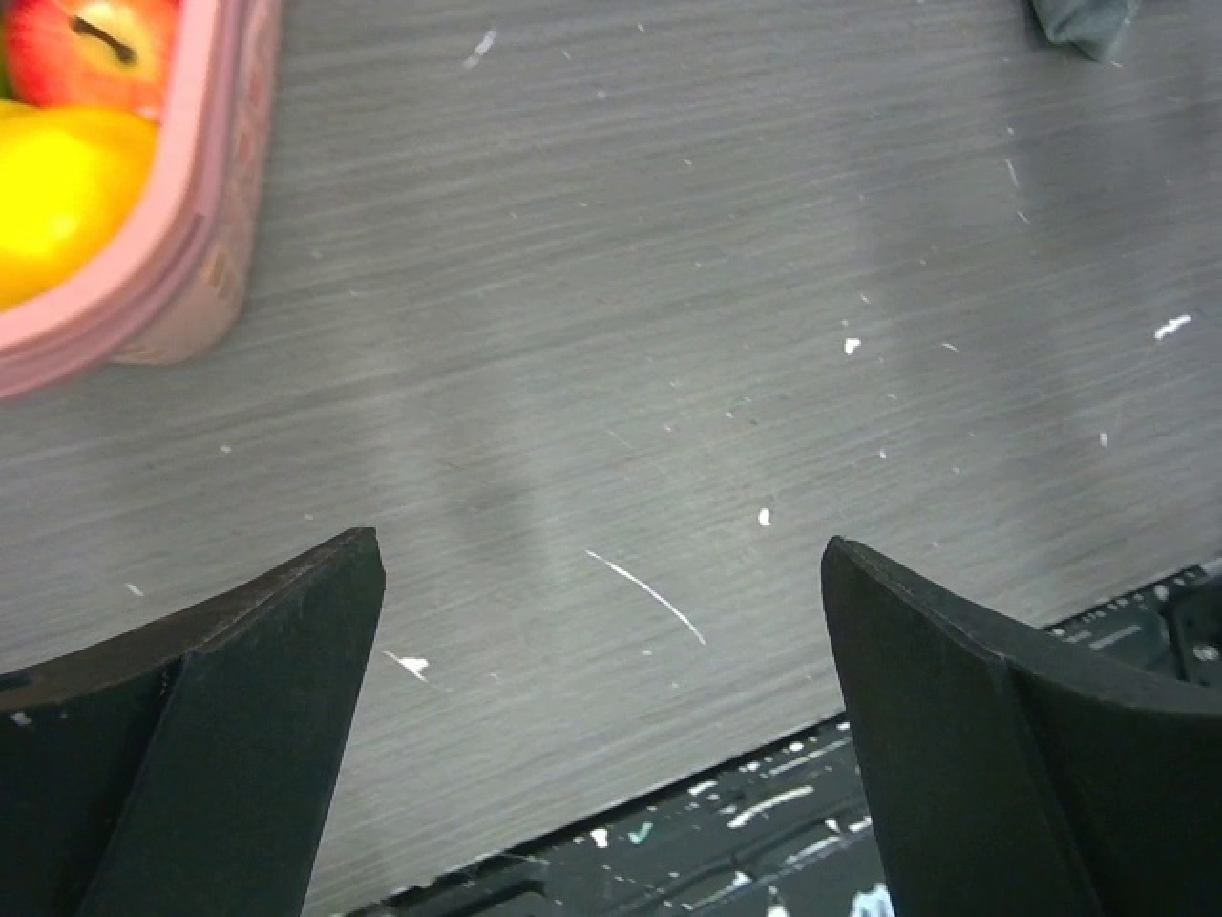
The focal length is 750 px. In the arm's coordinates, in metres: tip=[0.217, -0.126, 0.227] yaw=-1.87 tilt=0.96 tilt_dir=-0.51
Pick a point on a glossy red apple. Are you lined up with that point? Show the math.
Glossy red apple: at (79, 52)
Where the gripper would land if lowered straight down: (474, 518)
Error right in the image ≈ -0.141 m
Error up in the image ≈ 0.153 m
Image right, in the arm's axes = (cos(yaw), sin(yaw)) = (cos(-1.87), sin(-1.87)) = (-0.295, -0.956)
Image up, in the arm's axes = (-sin(yaw), cos(yaw)) = (0.956, -0.295)
Move = error right × image right + error up × image up = -0.141 × (-0.295, -0.956) + 0.153 × (0.956, -0.295) = (0.188, 0.090) m
New position = tip + move = (0.217, -0.126) + (0.188, 0.090) = (0.405, -0.036) m
Length of the move = √(0.188² + 0.090²) = 0.208 m
Lined up (within 0.02 m)? 0.208 ≥ 0.02, so no
